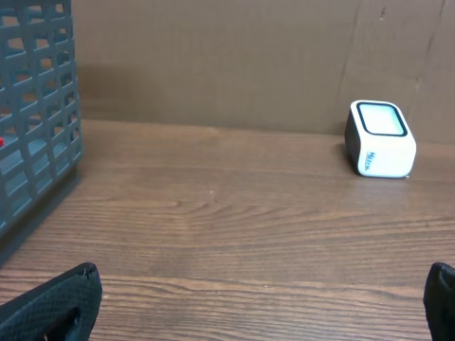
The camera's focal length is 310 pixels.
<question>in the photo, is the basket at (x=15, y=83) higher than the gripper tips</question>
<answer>Yes.</answer>
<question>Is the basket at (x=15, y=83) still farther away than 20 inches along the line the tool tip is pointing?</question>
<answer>No.</answer>
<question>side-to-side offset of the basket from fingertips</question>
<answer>Left 8.6 inches.</answer>
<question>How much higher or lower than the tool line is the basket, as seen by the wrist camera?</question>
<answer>Up 0.9 inches.</answer>
